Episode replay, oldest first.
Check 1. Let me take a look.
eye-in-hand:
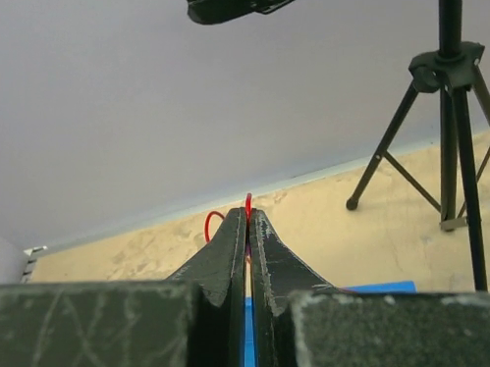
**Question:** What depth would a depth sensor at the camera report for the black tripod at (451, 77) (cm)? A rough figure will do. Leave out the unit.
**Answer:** 35

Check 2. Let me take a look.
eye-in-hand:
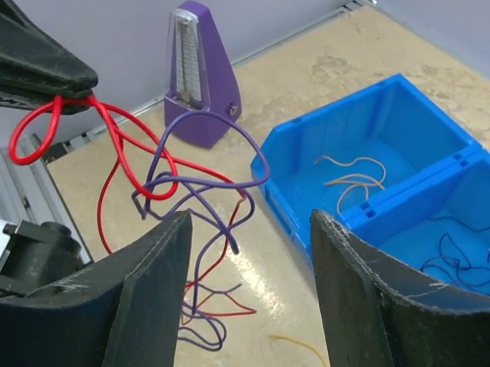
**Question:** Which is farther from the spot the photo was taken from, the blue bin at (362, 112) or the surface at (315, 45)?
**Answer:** surface at (315, 45)

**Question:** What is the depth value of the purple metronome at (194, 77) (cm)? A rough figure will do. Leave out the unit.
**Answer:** 53

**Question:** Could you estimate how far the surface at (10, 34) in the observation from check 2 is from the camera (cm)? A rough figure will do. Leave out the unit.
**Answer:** 11

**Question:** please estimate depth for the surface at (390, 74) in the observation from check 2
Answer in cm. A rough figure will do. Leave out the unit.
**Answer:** 68

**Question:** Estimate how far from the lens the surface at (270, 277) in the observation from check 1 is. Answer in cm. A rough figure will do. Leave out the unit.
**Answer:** 8

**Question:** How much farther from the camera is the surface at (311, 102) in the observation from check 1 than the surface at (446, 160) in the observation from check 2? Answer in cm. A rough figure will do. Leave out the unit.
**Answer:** 21

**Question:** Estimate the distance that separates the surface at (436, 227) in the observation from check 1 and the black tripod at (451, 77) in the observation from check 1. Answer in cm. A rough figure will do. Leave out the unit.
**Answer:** 30

